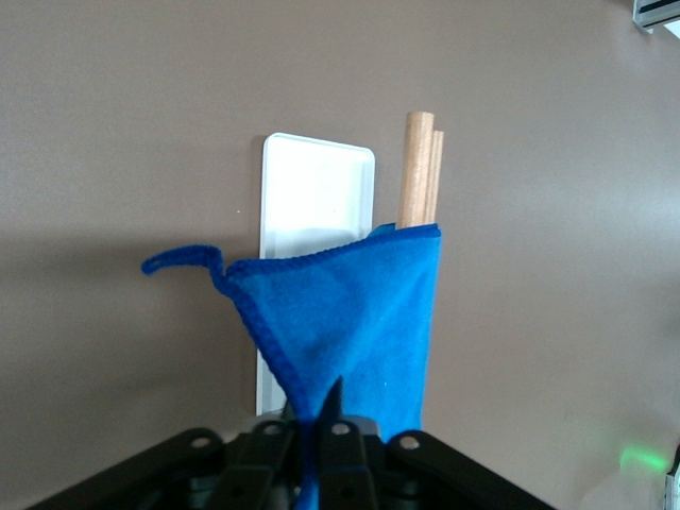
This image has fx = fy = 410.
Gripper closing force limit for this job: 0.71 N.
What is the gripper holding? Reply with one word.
Cloth
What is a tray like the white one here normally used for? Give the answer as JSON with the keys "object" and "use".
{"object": "white tray", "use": "holding or carrying items"}
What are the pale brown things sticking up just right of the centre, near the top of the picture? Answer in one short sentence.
They are wooden rods.
At what distance from the camera does the rods located at [420, 175] appear in cm? Just the number.
24.2
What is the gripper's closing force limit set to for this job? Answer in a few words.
0.71 N
